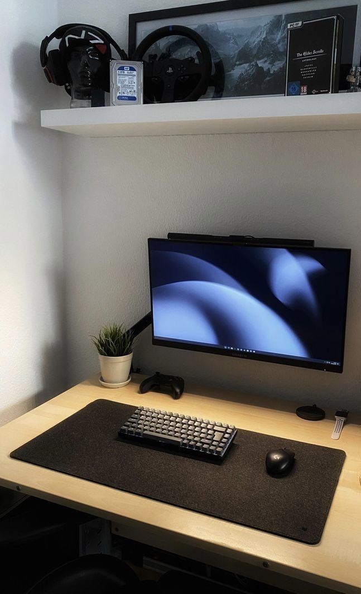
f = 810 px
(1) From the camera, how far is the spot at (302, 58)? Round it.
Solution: Looks like 7 feet.
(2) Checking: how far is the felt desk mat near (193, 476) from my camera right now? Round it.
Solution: Approximately 7 feet.
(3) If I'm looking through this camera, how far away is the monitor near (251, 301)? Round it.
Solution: Around 8 feet.
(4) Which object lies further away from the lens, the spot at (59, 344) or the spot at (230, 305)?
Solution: It would be the spot at (59, 344).
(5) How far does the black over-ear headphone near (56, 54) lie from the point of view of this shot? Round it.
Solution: I'd say 8 feet.
